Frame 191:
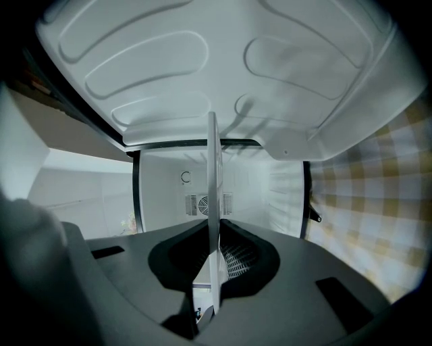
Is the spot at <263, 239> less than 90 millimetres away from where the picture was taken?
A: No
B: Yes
B
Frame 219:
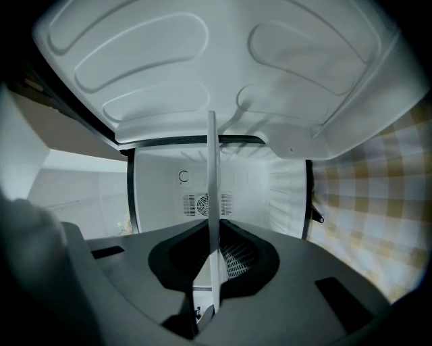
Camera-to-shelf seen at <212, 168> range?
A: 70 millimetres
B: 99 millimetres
B
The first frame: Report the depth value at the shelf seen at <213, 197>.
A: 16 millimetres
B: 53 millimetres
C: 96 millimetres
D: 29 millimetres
C
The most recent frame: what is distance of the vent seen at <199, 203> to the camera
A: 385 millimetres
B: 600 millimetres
A
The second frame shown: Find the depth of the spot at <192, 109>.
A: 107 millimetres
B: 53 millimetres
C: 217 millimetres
A
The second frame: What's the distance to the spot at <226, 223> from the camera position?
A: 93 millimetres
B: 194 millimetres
A
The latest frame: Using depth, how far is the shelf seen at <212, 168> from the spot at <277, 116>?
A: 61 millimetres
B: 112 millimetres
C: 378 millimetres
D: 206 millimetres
B
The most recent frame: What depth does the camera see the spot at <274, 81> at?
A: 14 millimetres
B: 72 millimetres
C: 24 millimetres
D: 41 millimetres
B
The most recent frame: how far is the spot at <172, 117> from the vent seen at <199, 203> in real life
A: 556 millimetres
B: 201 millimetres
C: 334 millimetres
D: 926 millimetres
C
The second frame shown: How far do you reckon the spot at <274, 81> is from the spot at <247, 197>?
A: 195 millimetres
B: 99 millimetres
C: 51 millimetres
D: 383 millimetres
D
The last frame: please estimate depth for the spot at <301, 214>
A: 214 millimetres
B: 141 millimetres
A
